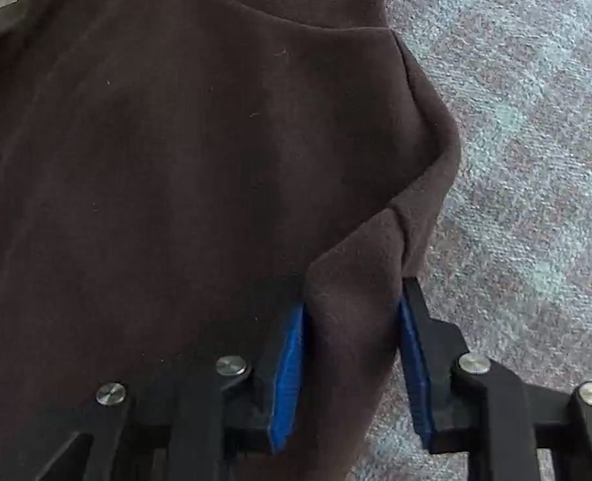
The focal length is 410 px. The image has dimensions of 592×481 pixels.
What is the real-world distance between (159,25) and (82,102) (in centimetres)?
5.2

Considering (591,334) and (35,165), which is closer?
(591,334)

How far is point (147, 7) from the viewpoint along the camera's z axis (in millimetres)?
166

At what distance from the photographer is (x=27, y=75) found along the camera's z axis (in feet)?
0.591

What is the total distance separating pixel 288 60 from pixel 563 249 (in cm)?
12.4

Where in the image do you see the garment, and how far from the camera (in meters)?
(121, 139), 0.158 meters

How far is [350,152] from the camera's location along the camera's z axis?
13.8 cm

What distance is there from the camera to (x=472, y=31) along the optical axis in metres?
0.131

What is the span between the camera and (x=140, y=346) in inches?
5.93

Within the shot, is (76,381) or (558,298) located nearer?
(558,298)

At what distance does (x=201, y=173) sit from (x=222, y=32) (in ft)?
0.206

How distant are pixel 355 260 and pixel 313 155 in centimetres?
4.4

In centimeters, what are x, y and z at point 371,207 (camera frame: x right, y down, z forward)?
(2.5, -1.1, 13.4)

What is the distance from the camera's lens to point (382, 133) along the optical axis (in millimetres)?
135

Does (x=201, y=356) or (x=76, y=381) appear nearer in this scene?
(x=201, y=356)

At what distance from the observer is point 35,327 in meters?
0.164

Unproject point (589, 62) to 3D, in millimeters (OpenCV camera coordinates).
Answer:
(114, -67, 116)

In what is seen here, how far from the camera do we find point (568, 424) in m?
0.061
